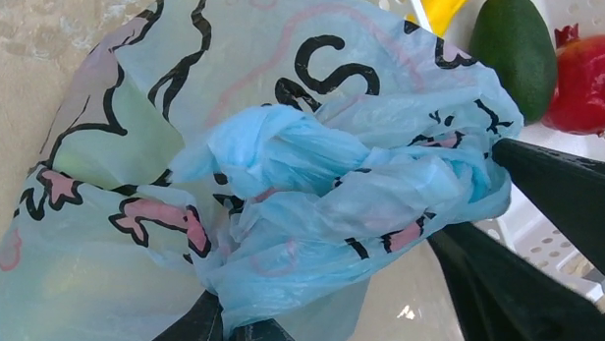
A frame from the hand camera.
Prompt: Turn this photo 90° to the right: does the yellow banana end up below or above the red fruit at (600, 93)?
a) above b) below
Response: a

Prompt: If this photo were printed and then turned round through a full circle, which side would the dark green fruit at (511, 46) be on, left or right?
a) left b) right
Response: b

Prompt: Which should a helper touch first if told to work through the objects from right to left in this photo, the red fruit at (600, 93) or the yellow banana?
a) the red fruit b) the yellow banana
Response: a

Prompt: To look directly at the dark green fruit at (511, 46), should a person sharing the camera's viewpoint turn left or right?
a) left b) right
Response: b

